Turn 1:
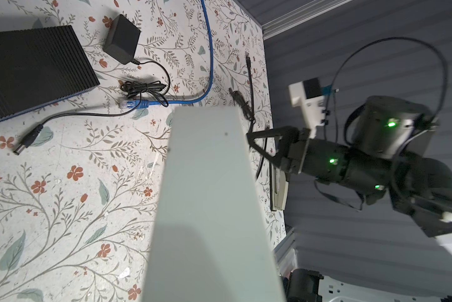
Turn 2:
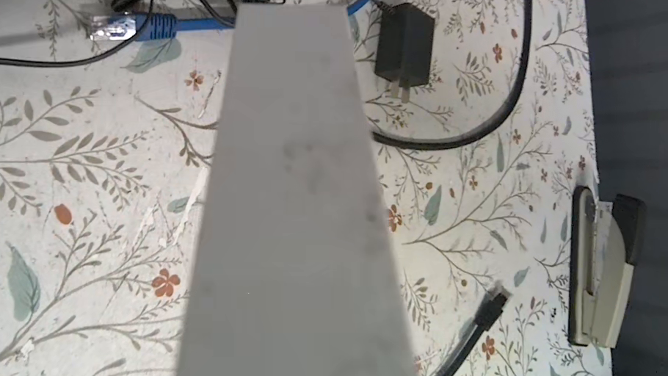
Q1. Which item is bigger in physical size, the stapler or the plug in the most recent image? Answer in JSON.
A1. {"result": "stapler"}

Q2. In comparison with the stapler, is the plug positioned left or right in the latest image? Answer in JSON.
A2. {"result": "left"}

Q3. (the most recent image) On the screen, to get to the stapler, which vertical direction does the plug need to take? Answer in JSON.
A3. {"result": "down"}

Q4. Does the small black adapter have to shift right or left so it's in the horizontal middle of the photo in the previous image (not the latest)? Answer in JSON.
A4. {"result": "right"}

